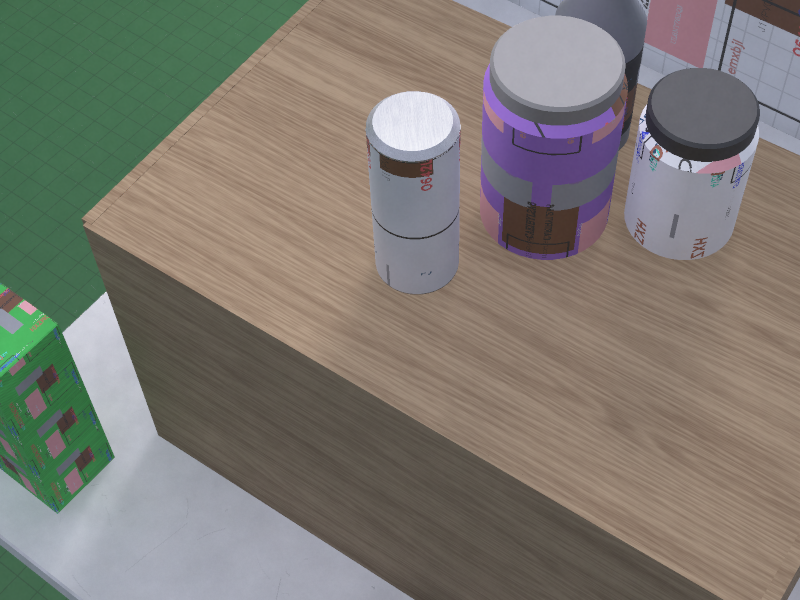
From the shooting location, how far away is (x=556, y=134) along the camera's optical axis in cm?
75.3

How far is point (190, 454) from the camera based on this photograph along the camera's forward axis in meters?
1.095

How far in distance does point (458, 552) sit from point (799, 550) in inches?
9.68

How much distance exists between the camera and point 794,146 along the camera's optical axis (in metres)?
1.271

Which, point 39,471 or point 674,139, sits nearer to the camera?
point 674,139

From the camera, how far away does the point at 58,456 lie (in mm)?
1027

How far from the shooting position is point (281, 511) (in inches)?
41.71

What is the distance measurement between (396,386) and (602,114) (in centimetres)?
20.1

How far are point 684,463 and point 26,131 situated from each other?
74.06 inches

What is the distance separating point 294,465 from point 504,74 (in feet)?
1.155

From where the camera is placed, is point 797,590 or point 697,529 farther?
point 797,590

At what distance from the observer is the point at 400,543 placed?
0.951m

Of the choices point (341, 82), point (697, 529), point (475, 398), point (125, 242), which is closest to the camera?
point (697, 529)

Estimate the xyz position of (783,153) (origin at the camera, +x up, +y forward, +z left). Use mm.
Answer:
(99, 899, -258)

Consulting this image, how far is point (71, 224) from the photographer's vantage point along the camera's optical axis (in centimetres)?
227.7

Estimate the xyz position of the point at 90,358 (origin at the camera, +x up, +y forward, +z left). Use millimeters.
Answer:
(-51, 1156, 268)

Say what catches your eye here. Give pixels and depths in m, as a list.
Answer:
- jar (691, 163): 0.775 m

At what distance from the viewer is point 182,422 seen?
1.048 metres
